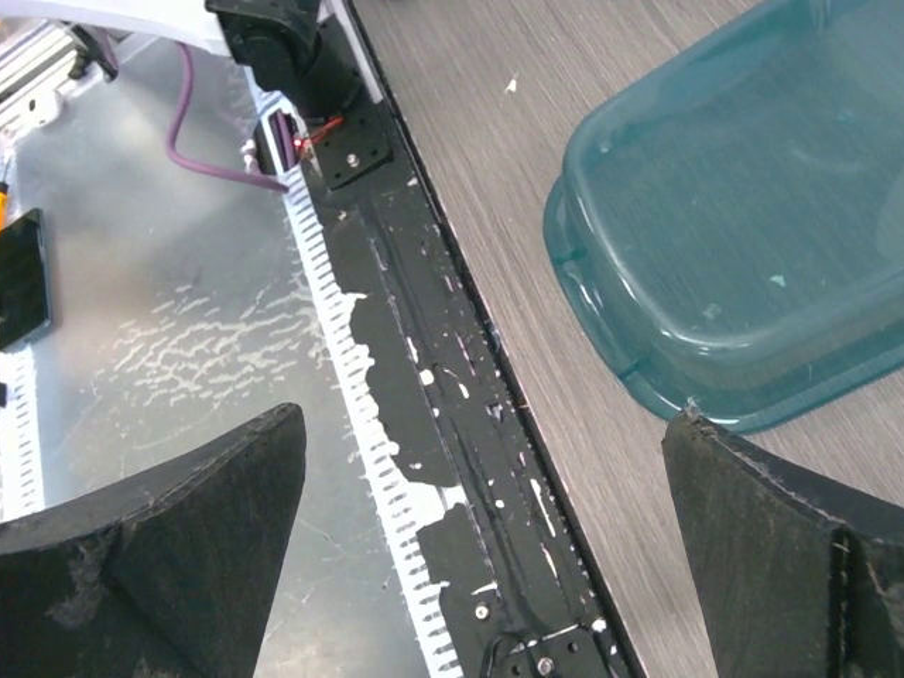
What forward advance puts the fingertips level with the large container at (827, 197), in millimetres? Just the number.
193
Which way is the large container at (827, 197) from the gripper, left or right?
right
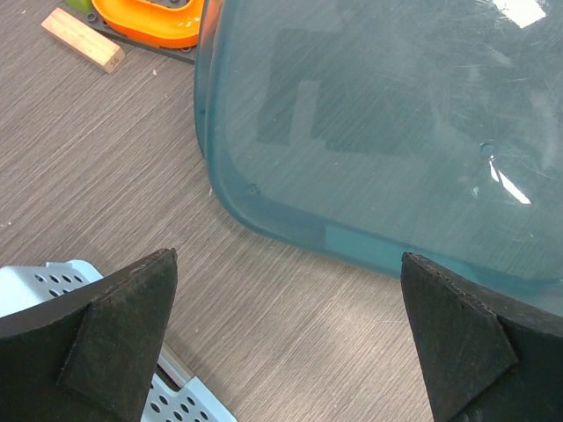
What forward advance puts the fingertips level with the large white plastic basket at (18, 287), in millimetres? Just the number.
33
Which way is the large white plastic basket from the gripper, left or right?
left
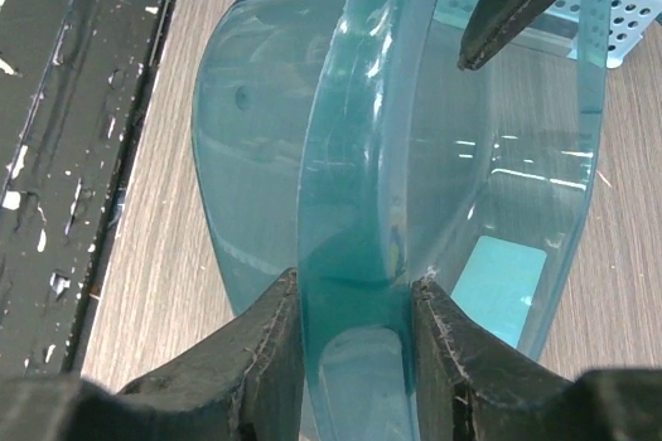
What forward advance puts the fingertips level with the large container at (397, 168), in millimetres? Just the number.
6
